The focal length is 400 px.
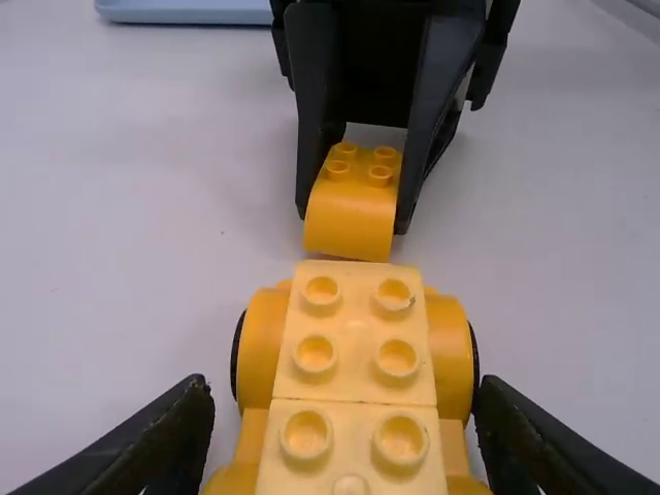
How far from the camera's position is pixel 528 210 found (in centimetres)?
18.4

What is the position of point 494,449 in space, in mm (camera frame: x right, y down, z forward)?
(33, 41, 84)

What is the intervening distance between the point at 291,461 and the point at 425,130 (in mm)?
116

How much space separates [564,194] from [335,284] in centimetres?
15.4

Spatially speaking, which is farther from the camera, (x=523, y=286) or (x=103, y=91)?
(x=103, y=91)

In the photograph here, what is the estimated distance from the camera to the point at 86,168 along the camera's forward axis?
206 millimetres

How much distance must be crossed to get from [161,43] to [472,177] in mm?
303

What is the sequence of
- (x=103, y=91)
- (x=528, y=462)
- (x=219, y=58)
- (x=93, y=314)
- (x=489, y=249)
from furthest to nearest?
1. (x=219, y=58)
2. (x=103, y=91)
3. (x=489, y=249)
4. (x=93, y=314)
5. (x=528, y=462)

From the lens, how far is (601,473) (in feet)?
0.180

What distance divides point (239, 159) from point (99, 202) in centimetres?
7.0

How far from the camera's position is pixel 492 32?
174mm

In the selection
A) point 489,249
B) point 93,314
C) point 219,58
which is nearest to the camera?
point 93,314

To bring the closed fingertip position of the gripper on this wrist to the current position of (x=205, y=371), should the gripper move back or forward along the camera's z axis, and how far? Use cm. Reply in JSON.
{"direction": "forward", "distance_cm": 2.9}

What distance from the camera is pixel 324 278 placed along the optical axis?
3.72 inches

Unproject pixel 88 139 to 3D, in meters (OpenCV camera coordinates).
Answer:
(-0.143, -0.064, 0.227)

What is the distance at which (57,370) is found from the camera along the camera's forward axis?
0.405ft

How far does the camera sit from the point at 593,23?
406mm

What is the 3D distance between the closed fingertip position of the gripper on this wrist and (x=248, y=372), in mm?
23

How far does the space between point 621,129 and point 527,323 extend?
0.590 ft

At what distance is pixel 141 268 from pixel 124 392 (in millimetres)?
52

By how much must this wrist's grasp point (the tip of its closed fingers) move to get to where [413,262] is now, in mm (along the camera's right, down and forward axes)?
(29, -30, 65)

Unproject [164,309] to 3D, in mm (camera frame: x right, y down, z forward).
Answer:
(-61, 21, 141)

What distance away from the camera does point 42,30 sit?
1.227 feet

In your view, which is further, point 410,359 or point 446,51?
point 446,51

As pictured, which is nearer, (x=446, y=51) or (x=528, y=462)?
(x=528, y=462)

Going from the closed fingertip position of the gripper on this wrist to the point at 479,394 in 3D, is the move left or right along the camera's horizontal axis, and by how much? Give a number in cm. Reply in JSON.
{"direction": "right", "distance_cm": 3.2}

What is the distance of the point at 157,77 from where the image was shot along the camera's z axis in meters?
0.294
